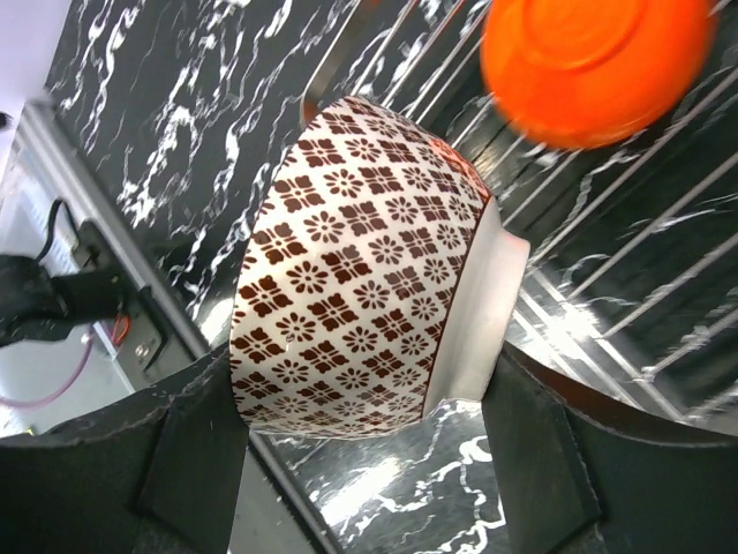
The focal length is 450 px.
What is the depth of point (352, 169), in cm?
10.4
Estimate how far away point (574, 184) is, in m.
0.284
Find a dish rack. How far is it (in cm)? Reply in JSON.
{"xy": [629, 300], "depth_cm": 27.7}
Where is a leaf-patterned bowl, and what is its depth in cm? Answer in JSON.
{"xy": [383, 270], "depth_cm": 10.1}
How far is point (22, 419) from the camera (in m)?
0.765
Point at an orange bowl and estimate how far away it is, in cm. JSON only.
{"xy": [580, 72], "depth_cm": 20.6}
